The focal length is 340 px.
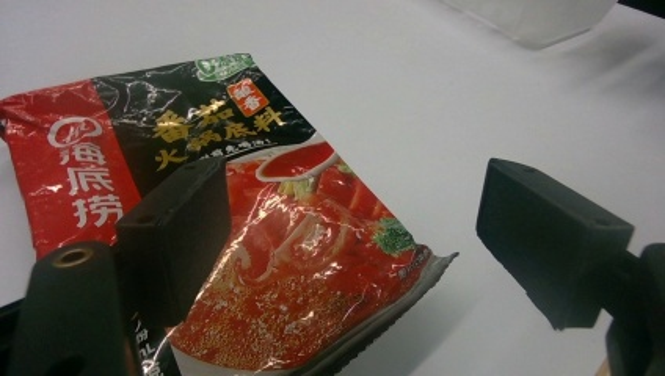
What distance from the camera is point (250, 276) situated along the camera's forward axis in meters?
0.130

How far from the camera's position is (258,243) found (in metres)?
0.138

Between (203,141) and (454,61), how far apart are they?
0.803 feet

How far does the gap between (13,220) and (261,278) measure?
0.139 meters

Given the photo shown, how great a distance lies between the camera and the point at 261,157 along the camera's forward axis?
0.571 ft

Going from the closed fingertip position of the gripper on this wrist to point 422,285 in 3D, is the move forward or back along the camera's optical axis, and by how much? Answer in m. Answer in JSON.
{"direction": "forward", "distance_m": 0.028}

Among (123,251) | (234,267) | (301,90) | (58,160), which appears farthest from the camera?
(301,90)

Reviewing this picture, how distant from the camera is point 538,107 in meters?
0.280

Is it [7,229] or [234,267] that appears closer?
[234,267]

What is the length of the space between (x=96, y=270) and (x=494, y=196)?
0.315ft

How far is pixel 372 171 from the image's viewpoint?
214mm

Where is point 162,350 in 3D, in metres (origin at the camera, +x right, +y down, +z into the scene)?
(-0.059, 0.056, 0.117)

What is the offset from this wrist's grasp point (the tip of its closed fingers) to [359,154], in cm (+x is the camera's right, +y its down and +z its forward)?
(1.3, -1.8, 11.6)

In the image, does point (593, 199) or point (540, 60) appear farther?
point (540, 60)

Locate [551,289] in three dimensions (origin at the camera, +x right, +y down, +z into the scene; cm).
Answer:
(5.1, 2.4, 7.9)

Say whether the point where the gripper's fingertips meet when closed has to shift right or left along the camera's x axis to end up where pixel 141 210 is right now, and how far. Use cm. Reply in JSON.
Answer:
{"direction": "left", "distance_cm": 4.6}

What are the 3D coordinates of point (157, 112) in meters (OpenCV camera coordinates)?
(-0.102, -0.044, 0.196)

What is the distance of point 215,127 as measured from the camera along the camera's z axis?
7.63 inches

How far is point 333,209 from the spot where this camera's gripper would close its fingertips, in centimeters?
4.6

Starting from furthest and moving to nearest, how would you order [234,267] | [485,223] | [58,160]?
[58,160] → [234,267] → [485,223]

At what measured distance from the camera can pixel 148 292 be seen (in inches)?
2.78

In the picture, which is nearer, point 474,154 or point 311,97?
point 474,154

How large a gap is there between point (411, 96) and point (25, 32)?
32.4cm

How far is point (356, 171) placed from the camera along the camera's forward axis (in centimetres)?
21.3

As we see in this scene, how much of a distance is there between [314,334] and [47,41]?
1.067ft

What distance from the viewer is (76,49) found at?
27.3cm
